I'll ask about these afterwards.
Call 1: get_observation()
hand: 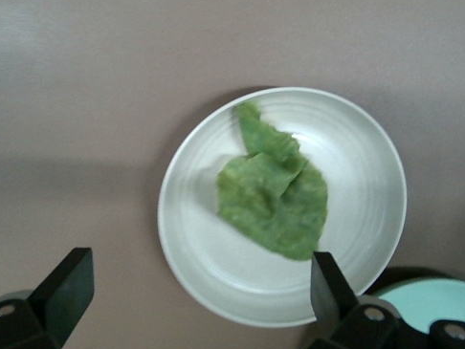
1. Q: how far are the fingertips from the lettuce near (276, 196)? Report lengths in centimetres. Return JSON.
{"result_cm": 13.0}
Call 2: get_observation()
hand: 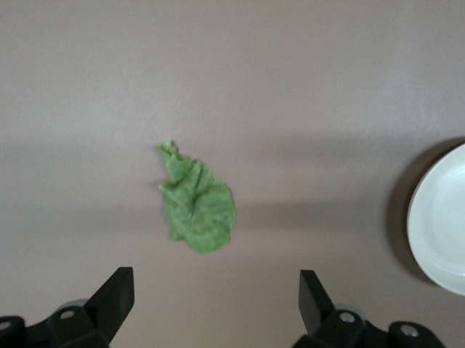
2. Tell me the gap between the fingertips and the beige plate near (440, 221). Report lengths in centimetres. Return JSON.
{"result_cm": 31.7}
